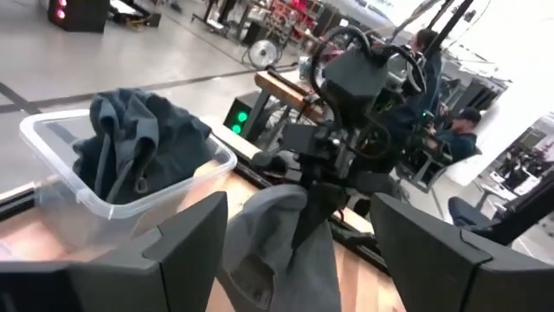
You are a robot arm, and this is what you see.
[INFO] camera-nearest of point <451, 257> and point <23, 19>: Point <451, 257>.
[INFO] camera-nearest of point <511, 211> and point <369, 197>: Point <369, 197>.
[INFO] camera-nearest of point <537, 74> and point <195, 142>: Point <195, 142>.
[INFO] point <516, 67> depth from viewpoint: 373 centimetres.
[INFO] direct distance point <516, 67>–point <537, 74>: 27 centimetres.
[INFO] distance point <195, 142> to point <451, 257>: 46 centimetres.
